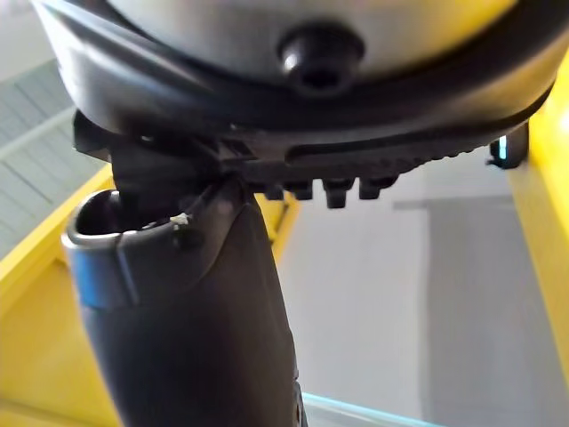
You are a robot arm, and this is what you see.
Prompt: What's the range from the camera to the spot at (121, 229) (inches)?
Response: 2.8in

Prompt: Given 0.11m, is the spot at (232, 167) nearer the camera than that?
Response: yes

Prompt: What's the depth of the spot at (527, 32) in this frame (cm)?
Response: 4.9cm

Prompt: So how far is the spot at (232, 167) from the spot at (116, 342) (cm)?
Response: 5.0cm

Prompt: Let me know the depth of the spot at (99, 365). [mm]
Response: 66mm

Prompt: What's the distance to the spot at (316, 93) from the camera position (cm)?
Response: 5.3cm

